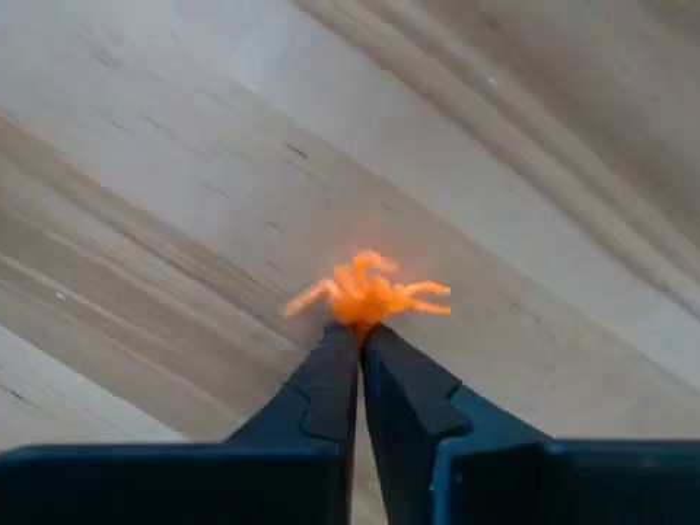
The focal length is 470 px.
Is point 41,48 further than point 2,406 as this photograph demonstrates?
No

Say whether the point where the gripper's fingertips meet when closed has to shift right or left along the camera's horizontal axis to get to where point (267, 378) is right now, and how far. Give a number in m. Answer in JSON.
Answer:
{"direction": "left", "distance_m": 0.023}

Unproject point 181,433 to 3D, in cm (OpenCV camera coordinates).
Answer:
(-4.4, 4.5, 12.1)

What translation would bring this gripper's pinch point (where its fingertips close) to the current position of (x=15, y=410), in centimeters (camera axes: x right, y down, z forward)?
(-9.5, 2.2, 1.4)

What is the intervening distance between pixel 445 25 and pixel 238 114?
0.132 ft

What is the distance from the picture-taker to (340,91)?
0.09 m

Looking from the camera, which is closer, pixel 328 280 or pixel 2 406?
pixel 328 280

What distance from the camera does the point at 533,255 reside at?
9.5 cm

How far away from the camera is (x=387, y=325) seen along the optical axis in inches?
4.09

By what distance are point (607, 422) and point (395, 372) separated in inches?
2.33

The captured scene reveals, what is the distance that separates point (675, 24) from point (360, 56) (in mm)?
50

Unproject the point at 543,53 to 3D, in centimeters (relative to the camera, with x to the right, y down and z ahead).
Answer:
(3.2, -3.5, 8.1)

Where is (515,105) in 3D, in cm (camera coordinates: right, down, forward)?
(2.9, -2.8, 8.5)

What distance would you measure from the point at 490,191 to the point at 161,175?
0.07 metres

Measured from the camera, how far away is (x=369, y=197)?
0.09 metres

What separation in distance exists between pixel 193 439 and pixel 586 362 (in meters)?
0.10

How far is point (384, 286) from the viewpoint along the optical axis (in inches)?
3.91

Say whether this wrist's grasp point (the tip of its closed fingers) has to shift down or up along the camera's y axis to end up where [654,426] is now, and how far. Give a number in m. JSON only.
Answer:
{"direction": "down", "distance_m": 0.017}

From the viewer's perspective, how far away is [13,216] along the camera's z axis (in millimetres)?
101

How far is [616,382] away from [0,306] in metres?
0.14

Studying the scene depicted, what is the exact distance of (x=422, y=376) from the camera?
0.08 meters

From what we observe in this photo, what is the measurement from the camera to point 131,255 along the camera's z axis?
10.3cm

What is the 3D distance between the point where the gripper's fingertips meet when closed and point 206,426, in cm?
4.8

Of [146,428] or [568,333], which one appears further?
[146,428]

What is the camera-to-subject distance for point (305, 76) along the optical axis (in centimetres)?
8.6
